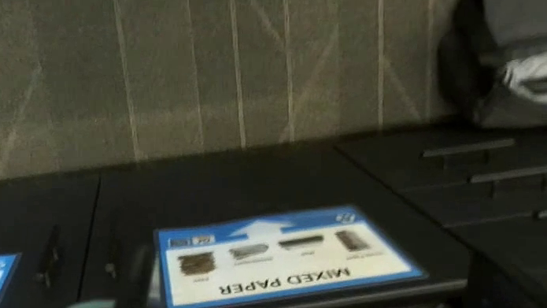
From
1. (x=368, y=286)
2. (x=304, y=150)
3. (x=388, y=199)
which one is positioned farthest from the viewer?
(x=304, y=150)

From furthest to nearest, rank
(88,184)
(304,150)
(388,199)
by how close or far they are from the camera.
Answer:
(304,150)
(88,184)
(388,199)

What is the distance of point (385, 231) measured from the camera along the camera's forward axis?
2.479 feet

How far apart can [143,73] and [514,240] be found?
0.744 metres

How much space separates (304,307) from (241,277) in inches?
3.69

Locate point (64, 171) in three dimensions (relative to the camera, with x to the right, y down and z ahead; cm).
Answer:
(-43.7, 3.6, 116.4)

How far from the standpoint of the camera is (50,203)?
3.092 feet

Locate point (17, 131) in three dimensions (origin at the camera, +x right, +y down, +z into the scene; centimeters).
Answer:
(-51.8, -4.7, 112.2)

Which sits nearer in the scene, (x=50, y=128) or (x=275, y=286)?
(x=275, y=286)

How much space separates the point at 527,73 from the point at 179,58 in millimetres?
644

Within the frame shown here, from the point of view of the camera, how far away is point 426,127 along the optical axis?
127.8cm

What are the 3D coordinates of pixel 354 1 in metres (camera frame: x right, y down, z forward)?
(0.159, -0.307, 1.212)

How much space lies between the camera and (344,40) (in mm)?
1227

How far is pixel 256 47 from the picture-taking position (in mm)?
1187

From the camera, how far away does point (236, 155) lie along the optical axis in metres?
1.150

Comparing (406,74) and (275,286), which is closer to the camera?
(275,286)

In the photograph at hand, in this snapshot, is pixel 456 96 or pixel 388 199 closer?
pixel 388 199

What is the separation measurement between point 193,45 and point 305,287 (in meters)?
0.672

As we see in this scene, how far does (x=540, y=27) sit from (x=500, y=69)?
15.1 centimetres

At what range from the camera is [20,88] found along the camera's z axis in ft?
3.621

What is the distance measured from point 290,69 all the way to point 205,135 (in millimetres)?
221

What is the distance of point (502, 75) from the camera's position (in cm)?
110.0

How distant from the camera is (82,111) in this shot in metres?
1.141
